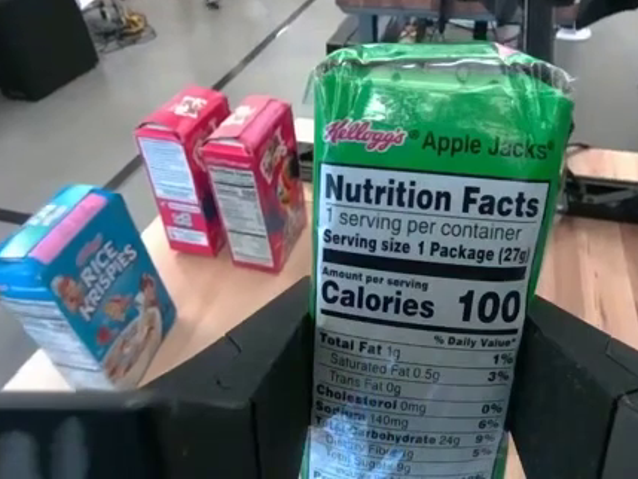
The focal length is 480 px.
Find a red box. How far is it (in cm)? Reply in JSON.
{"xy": [174, 131], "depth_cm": 34.5}
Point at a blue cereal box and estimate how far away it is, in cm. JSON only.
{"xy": [72, 271], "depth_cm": 26.3}
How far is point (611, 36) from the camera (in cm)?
334.3
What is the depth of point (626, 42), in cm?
323.8
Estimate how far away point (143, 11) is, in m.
4.311
